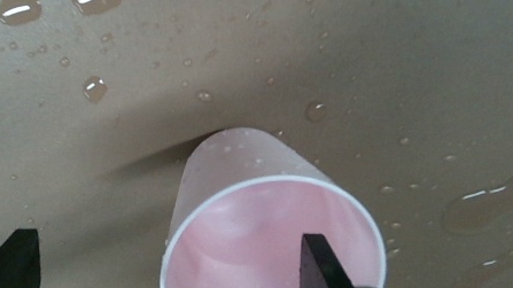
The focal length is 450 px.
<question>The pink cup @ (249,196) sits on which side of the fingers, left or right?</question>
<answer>Right.</answer>
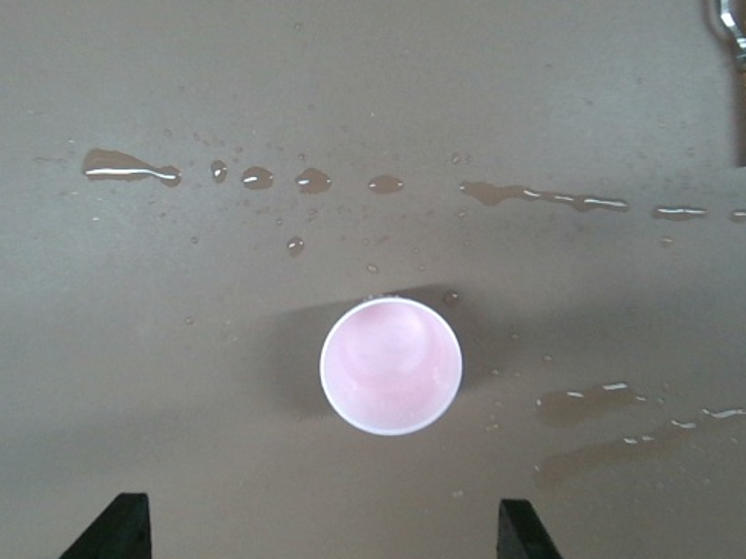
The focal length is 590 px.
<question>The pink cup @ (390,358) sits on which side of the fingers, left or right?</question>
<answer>Right.</answer>
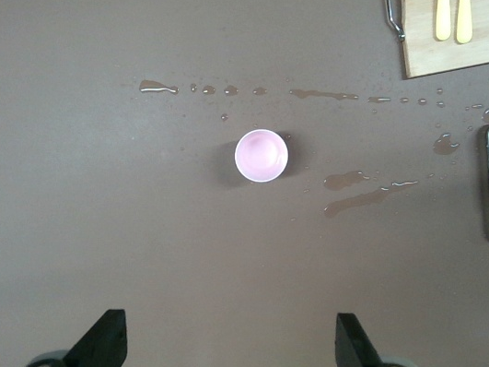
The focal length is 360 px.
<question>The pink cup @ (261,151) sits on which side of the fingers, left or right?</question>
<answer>Right.</answer>
